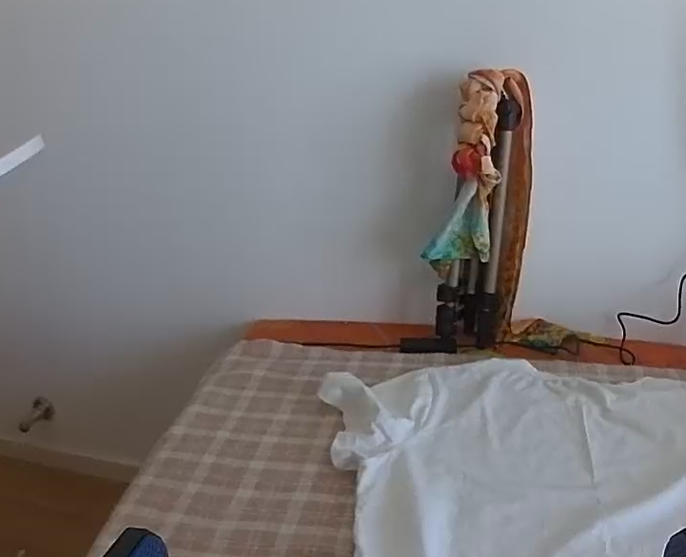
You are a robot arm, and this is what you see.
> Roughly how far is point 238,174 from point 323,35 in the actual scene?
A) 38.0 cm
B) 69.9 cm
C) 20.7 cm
C) 20.7 cm
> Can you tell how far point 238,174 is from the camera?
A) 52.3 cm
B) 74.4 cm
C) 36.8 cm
B) 74.4 cm
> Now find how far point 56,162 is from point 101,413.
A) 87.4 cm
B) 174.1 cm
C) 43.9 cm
C) 43.9 cm
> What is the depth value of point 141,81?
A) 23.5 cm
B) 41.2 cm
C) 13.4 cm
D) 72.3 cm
D) 72.3 cm
